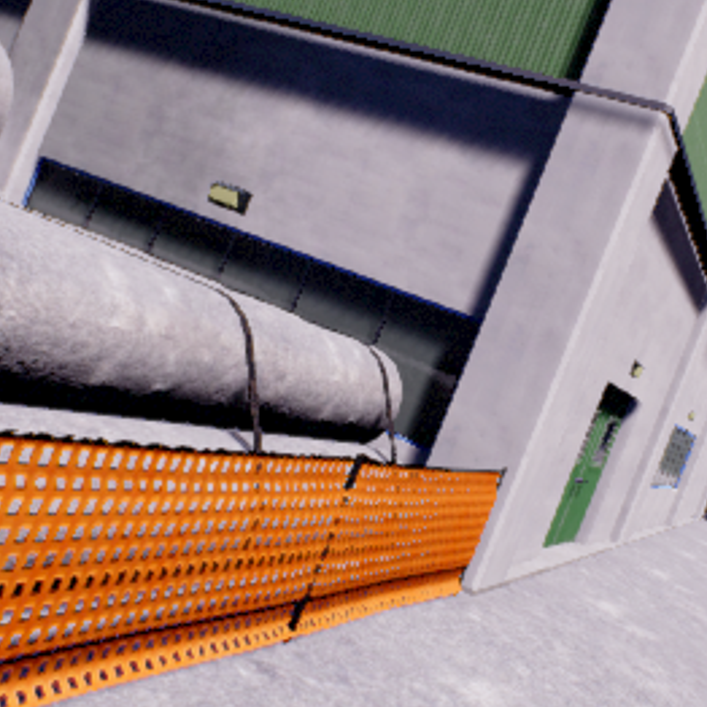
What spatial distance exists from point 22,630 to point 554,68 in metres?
7.60

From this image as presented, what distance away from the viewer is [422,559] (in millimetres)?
7075

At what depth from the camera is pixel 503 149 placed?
9088 millimetres

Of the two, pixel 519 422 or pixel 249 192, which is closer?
pixel 519 422

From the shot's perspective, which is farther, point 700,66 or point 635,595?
point 635,595

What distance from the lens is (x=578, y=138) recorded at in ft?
27.9

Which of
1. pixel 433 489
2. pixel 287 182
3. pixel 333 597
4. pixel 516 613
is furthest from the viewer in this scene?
pixel 287 182

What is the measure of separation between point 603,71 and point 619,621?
238 inches

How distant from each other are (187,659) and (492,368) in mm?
4754

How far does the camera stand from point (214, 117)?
10939 millimetres

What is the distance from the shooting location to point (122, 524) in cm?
383

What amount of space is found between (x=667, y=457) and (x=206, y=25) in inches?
547

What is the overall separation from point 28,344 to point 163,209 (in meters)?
6.88

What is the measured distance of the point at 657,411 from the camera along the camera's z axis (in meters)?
15.1

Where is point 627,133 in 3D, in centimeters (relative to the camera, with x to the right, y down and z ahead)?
(273, -217, 827)

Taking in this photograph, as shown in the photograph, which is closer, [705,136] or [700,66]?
[700,66]

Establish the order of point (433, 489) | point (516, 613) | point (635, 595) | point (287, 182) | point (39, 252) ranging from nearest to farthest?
point (39, 252)
point (433, 489)
point (516, 613)
point (287, 182)
point (635, 595)

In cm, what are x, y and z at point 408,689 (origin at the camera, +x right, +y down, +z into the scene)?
(38, 216, 556)

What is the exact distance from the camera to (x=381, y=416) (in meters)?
8.45

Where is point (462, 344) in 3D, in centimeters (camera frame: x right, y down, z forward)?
(120, -10, 911)

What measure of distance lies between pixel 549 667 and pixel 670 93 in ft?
18.0

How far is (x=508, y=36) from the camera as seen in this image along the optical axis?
9.25 metres

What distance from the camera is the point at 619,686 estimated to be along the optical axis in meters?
7.53
